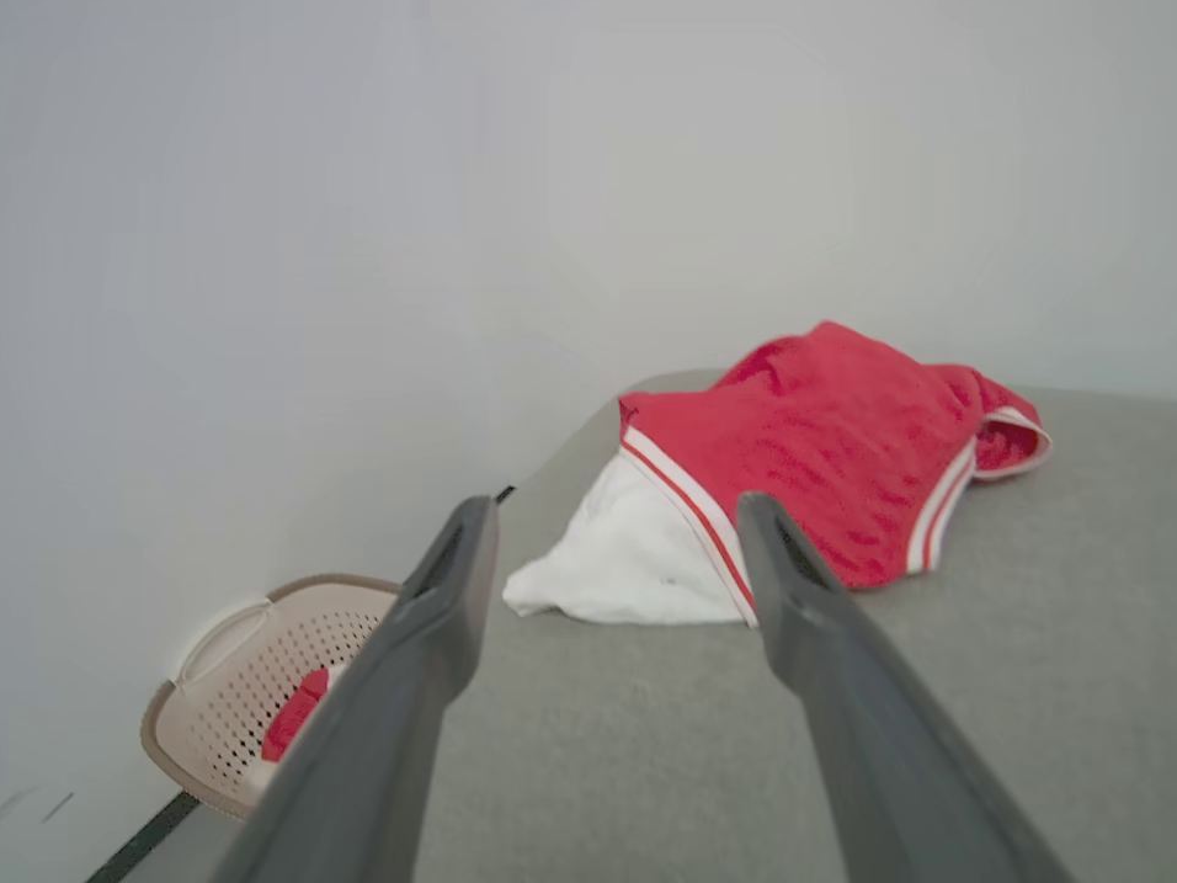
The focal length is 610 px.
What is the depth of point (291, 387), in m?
0.708
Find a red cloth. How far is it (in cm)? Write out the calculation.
Pixel: (846, 429)
Endpoints: (796, 336), (886, 581)
Apparent span = sqrt((886 - 796)^2 + (581 - 336)^2) = 261 px
Physical span ≈ 14.4 cm
Depth = focal length * physical span / apparent span = 610 * 14.4 / 261 = 33.7 cm
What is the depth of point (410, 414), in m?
0.871
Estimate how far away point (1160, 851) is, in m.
0.191
